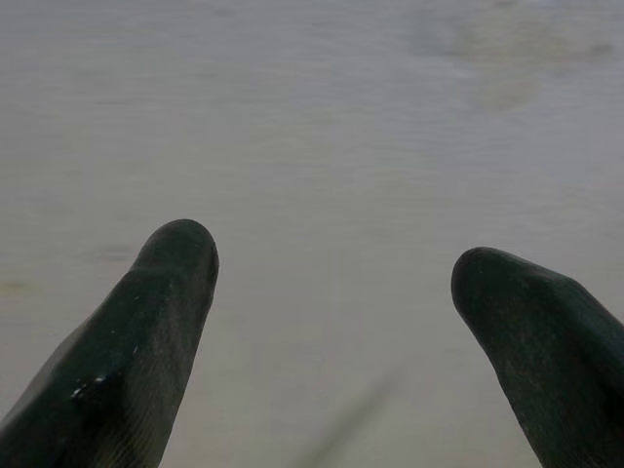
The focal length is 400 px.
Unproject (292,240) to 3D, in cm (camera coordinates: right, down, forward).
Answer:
(-1.4, 0.6, 26.7)

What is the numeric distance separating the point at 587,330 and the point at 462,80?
0.600 ft

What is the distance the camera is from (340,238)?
0.272 meters

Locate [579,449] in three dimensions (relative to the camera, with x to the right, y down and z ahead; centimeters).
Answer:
(4.2, 3.5, 6.3)

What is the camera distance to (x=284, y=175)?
23.6 centimetres

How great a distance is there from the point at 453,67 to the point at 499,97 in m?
0.036

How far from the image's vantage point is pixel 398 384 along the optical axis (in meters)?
0.397

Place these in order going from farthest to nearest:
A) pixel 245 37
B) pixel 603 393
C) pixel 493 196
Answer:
pixel 493 196 → pixel 245 37 → pixel 603 393

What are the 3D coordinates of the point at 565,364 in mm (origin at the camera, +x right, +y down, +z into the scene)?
(41, 22, 64)

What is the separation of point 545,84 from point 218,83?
179 millimetres

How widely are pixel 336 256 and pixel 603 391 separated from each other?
0.738ft

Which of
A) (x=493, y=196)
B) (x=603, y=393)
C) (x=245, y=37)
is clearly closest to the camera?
(x=603, y=393)

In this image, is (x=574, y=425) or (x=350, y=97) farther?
(x=350, y=97)

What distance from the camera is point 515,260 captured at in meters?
0.086

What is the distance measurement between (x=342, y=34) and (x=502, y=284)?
0.153 metres

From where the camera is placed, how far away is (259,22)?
0.183 meters

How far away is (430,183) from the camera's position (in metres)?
0.254

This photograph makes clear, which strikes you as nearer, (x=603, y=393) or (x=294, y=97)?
(x=603, y=393)

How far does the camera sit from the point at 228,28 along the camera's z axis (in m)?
0.183

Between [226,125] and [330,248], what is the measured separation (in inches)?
4.32

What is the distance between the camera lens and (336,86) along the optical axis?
207mm

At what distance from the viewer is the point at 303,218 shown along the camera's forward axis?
258 mm
